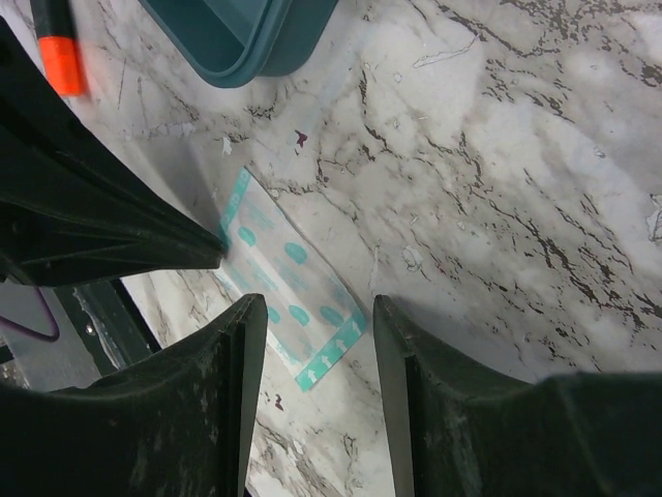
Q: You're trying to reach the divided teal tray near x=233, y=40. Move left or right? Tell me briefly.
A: Easy: left.
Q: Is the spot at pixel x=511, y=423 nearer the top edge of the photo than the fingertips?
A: No.
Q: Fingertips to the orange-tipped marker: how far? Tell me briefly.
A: 9.4 inches.
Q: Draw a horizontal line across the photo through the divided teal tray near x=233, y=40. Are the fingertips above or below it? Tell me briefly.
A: In the photo, the fingertips are below the divided teal tray near x=233, y=40.
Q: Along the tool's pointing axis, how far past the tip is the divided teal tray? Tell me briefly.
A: Around 3.3 inches to go.
